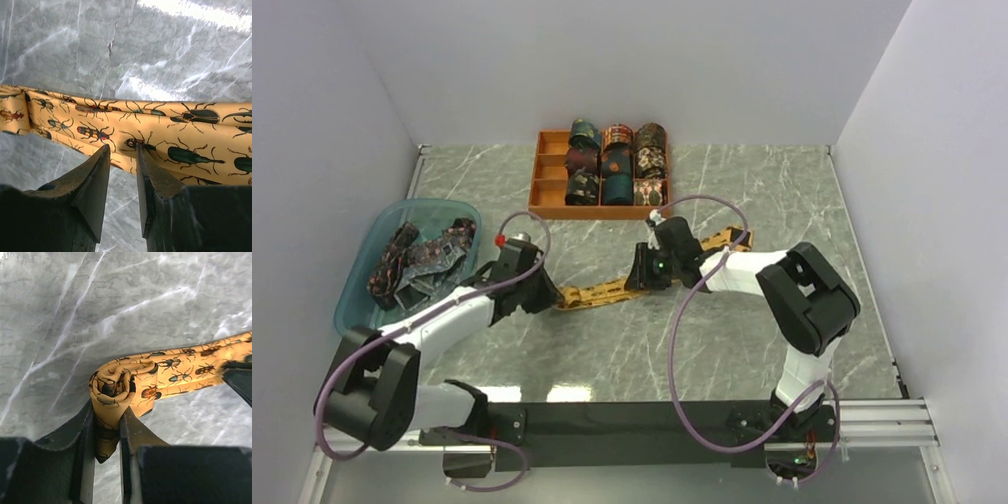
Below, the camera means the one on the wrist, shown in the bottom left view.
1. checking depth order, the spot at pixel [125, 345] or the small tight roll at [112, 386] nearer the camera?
small tight roll at [112, 386]
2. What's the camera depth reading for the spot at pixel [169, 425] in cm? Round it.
24
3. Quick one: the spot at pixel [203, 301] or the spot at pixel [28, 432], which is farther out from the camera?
spot at pixel [203, 301]
